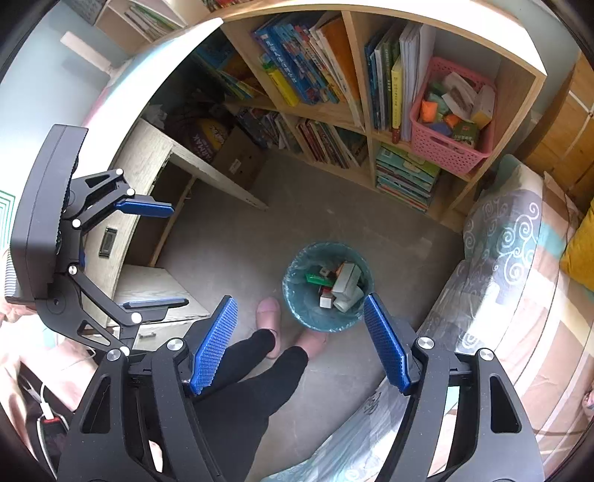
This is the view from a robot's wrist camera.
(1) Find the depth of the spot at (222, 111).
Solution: 76.0 cm.
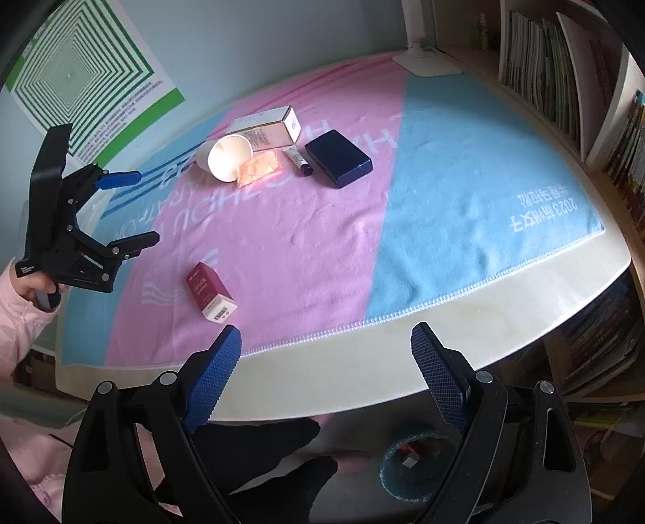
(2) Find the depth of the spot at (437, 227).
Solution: 22.5 cm.
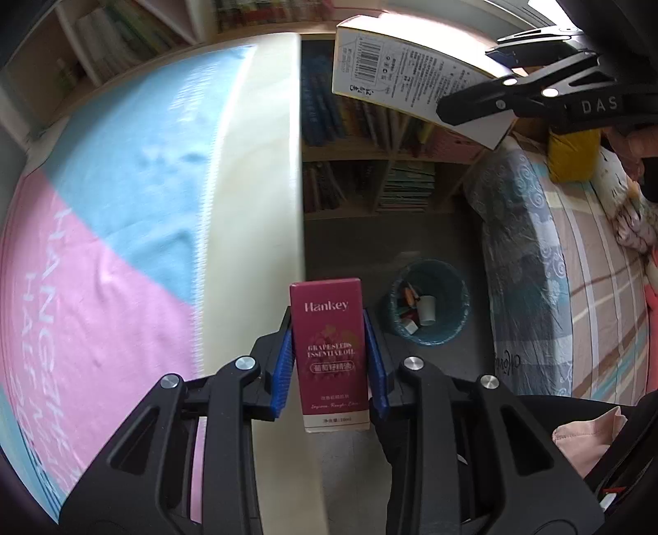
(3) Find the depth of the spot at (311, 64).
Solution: 40.7 cm.
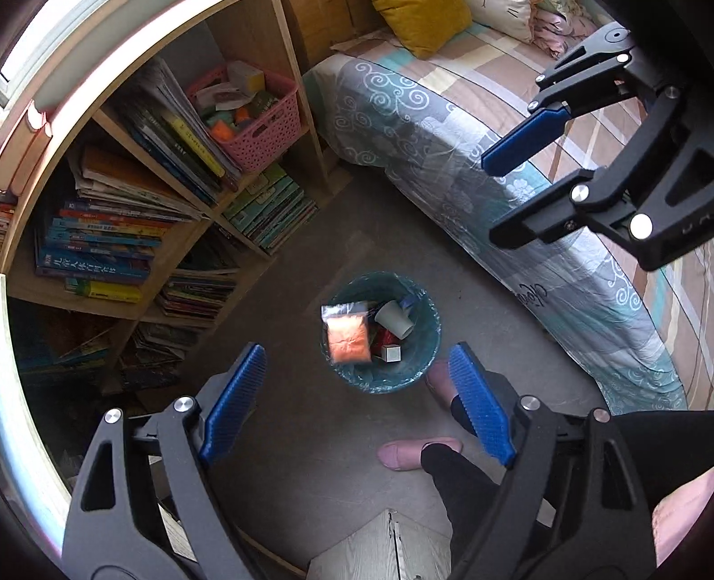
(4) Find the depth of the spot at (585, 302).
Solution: 44.0 cm.
